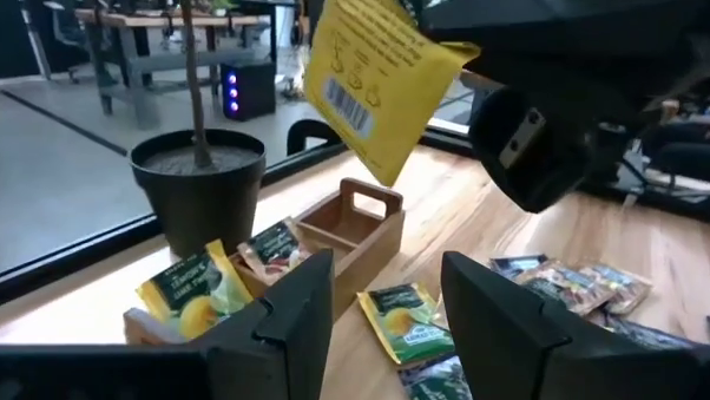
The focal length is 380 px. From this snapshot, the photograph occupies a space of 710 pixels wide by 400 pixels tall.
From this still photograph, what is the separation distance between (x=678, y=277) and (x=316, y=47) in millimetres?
453

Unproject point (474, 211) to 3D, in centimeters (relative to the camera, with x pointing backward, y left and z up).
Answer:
(-49.6, -15.7, -1.5)

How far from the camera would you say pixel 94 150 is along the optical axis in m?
2.776

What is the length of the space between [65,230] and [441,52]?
7.484ft

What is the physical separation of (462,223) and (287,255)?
24.0cm

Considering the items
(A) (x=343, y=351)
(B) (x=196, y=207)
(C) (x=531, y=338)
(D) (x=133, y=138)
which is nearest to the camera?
(C) (x=531, y=338)

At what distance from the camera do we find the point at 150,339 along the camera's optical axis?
219 mm

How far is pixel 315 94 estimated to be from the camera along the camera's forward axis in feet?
0.515

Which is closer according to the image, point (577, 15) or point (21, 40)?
point (577, 15)

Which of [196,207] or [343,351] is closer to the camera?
[343,351]

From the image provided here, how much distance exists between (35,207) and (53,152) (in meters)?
0.849

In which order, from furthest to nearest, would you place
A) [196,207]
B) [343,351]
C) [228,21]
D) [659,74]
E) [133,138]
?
1. [228,21]
2. [133,138]
3. [196,207]
4. [343,351]
5. [659,74]

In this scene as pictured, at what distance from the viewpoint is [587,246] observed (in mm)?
438

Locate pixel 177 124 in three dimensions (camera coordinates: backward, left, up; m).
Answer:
(-3.253, 1.501, 0.639)

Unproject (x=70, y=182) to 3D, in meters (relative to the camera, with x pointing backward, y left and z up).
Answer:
(-2.325, 1.727, 0.107)

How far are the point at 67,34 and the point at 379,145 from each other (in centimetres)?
499.3

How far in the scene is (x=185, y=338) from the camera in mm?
241

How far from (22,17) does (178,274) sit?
5.069m

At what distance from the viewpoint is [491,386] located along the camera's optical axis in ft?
0.246

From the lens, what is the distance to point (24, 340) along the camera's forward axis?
0.897ft

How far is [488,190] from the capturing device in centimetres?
55.5

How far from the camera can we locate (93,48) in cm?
351.9

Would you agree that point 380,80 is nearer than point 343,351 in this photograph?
Yes
